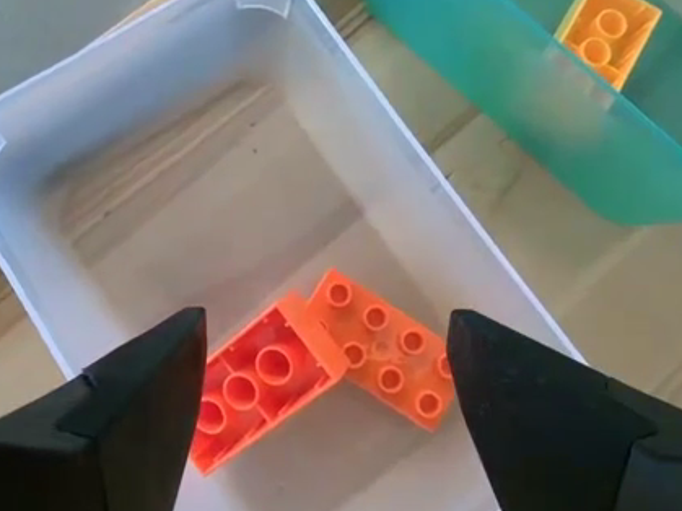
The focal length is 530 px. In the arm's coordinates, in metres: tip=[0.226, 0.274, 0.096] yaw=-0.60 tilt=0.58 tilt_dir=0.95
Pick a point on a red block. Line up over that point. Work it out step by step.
Red block: pixel (251, 389)
Where the gripper would land: (318, 348)
Offset right in the image ≈ -0.021 m
Offset up in the image ≈ -0.013 m
Image right, in the arm's axes = (cos(yaw), sin(yaw)) = (cos(-0.60), sin(-0.60)) = (0.825, -0.565)
Image up, in the arm's axes = (-sin(yaw), cos(yaw)) = (0.565, 0.825)
Move = offset right · image right + offset up · image up = -0.021 · (0.825, -0.565) + (-0.013) · (0.565, 0.825) = (-0.025, 0.001) m
Goal = tip + move = (0.226, 0.274) + (-0.025, 0.001) = (0.201, 0.275) m
Distance to move = √((-0.025)² + 0.001²) = 0.025 m
Lined up before the move (within 0.02 m)? 0.025 ≥ 0.02, so no
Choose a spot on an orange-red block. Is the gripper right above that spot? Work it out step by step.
Orange-red block: pixel (391, 350)
Where the gripper would land: (318, 348)
Offset right in the image ≈ 0.029 m
Offset up in the image ≈ 0.000 m
Image right, in the arm's axes = (cos(yaw), sin(yaw)) = (cos(-0.60), sin(-0.60)) = (0.825, -0.565)
Image up, in the arm's axes = (-sin(yaw), cos(yaw)) = (0.565, 0.825)
Move = offset right · image right + offset up · image up = 0.029 · (0.825, -0.565) + 0.000 · (0.565, 0.825) = (0.024, -0.016) m
Goal = tip + move = (0.226, 0.274) + (0.024, -0.016) = (0.250, 0.258) m
Distance to move = √(0.024² + (-0.016)²) = 0.029 m
Lined up (within 0.02 m)? 0.029 ≥ 0.02, so no
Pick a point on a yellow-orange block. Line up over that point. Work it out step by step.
Yellow-orange block: pixel (607, 26)
Where the gripper would land: (318, 348)
Offset right in the image ≈ 0.130 m
Offset up in the image ≈ 0.138 m
Image right, in the arm's axes = (cos(yaw), sin(yaw)) = (cos(-0.60), sin(-0.60)) = (0.825, -0.565)
Image up, in the arm's axes = (-sin(yaw), cos(yaw)) = (0.565, 0.825)
Move = offset right · image right + offset up · image up = 0.130 · (0.825, -0.565) + 0.138 · (0.565, 0.825) = (0.185, 0.040) m
Goal = tip + move = (0.226, 0.274) + (0.185, 0.040) = (0.411, 0.314) m
Distance to move = √(0.185² + 0.040²) = 0.189 m
Lined up before the move (within 0.02 m)? 0.189 ≥ 0.02, so no
